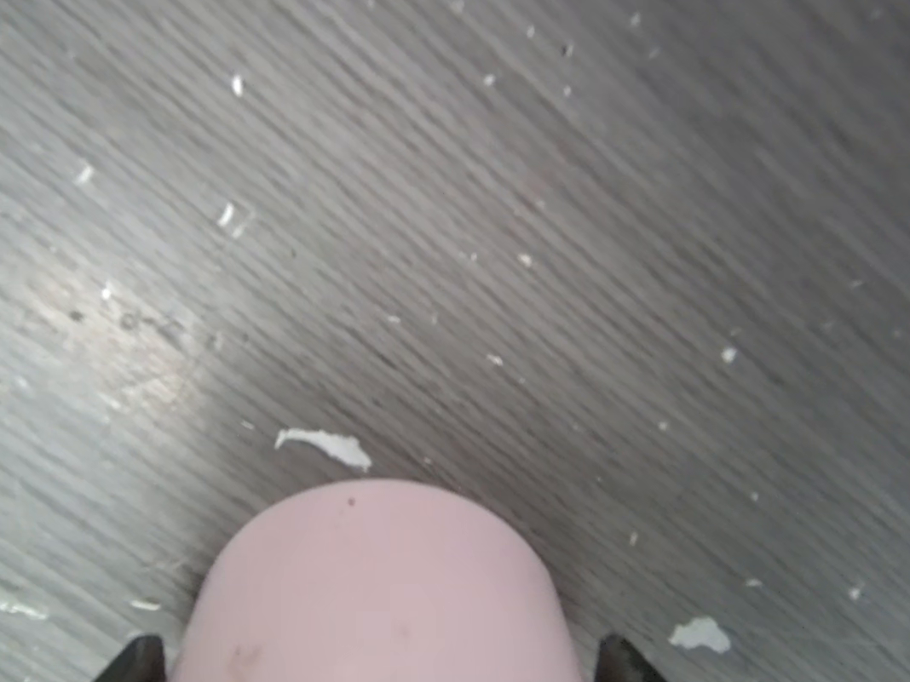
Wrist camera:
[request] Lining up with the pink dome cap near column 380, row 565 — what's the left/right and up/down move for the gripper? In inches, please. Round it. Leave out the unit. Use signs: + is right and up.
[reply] +0, +1
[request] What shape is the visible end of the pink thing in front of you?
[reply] Rounded, like a dome
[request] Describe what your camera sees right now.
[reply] A dark grey surface with a streaky, wood-like grain fills most of the view, scattered with small white flecks and scuffs. A smooth pink object with a few small marks is at the bottom, with dark tips, probably your gripper's, on either side of it.
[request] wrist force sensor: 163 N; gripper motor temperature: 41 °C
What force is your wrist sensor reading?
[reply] 163 N
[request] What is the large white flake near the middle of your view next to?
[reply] It is next to the top edge of the smooth pink object.
